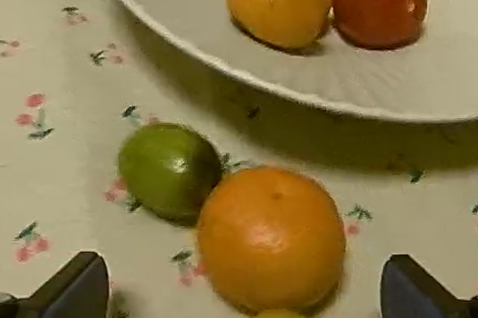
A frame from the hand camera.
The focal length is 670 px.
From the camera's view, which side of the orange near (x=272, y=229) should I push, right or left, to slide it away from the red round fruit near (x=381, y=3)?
right
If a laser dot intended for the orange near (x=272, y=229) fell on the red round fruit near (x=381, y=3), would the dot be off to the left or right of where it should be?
right
